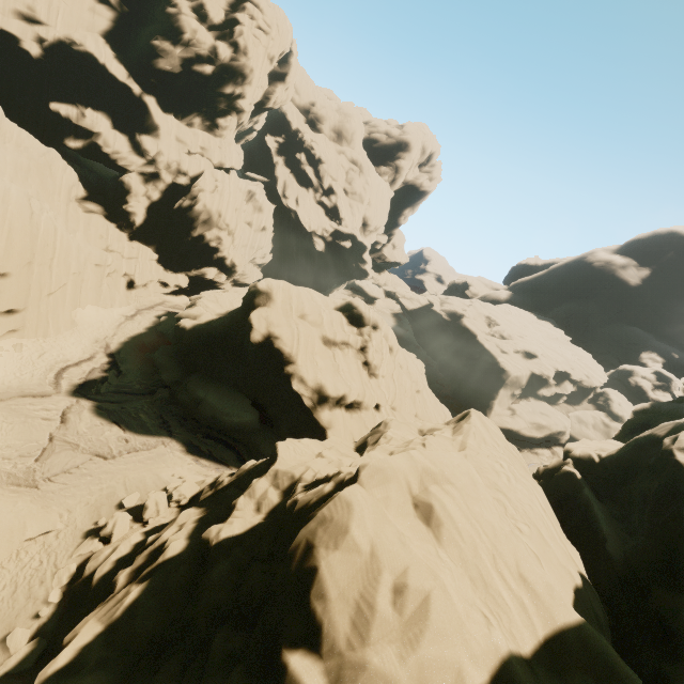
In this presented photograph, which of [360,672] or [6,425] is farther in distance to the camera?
[6,425]

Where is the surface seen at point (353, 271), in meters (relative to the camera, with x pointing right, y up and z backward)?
(2.09, 13.02, -63.59)

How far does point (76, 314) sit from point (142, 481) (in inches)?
798

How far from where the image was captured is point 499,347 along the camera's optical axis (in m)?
52.7

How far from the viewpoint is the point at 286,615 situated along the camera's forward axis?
7582 mm

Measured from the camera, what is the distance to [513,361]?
50.0 metres

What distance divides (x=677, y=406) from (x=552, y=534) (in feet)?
82.0

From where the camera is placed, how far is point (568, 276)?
7781 cm

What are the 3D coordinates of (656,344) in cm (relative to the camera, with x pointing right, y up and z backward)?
(5746, -49, -6244)

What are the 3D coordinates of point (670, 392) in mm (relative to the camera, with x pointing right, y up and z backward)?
(52221, -8067, -54344)

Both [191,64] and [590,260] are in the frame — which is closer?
[191,64]

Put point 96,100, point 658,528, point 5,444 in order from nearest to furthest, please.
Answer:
point 658,528 < point 5,444 < point 96,100

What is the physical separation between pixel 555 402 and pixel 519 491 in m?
44.5

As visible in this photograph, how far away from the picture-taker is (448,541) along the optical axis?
8.45 metres

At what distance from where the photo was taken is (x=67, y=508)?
53.6 ft

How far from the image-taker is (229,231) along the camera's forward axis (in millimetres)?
46156

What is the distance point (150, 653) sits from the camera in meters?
9.01

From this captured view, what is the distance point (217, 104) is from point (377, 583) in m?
51.9

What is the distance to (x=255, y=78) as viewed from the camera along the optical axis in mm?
42875

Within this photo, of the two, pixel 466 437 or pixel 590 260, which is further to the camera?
pixel 590 260

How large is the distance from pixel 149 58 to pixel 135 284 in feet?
81.8

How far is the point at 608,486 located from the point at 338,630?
19.2 m

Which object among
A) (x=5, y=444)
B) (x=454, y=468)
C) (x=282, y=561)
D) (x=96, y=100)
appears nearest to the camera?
(x=282, y=561)
